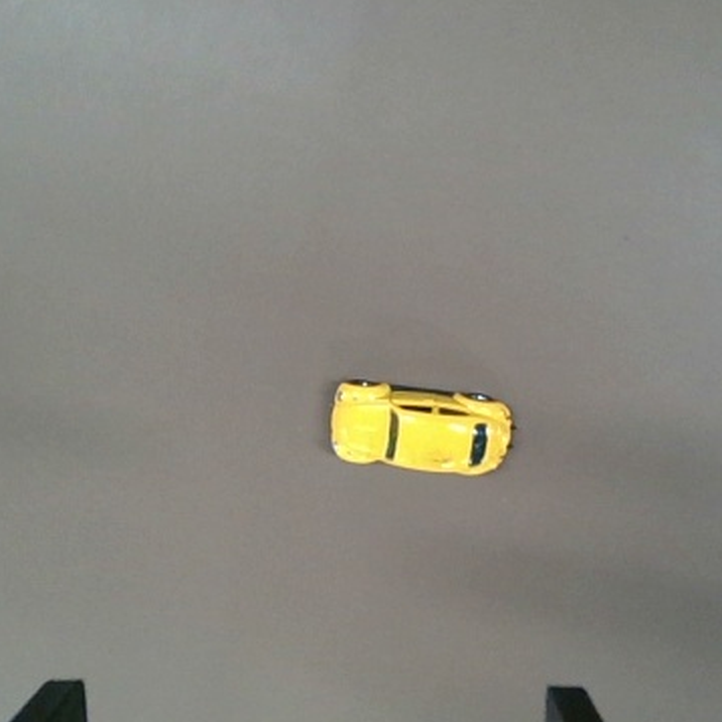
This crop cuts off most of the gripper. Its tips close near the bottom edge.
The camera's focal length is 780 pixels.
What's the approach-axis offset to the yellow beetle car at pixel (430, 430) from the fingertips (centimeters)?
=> 27.2 cm
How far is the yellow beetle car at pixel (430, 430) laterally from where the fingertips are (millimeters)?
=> 44 mm to the right
